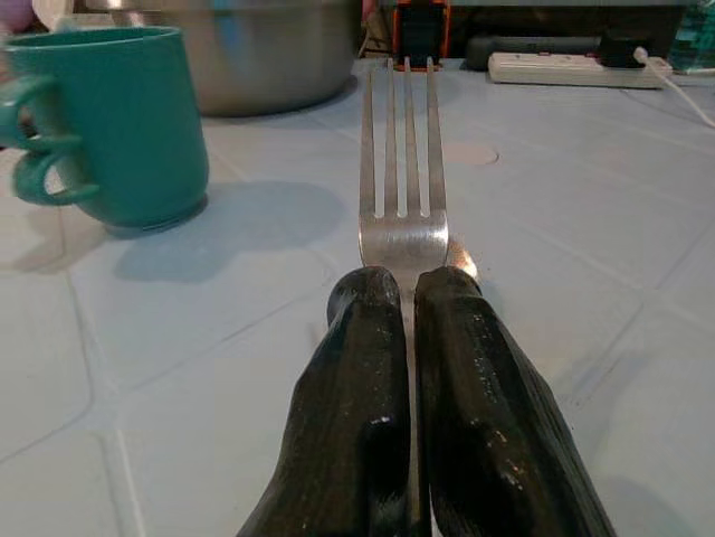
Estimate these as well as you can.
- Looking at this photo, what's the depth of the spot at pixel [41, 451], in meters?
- 0.141 m.
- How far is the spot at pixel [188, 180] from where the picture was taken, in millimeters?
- 250 mm.
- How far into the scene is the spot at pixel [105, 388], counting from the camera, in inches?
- 6.3 in.
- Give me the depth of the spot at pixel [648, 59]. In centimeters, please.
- 46.0 cm.
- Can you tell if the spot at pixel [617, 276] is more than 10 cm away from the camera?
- Yes.
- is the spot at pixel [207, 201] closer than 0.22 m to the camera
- No.
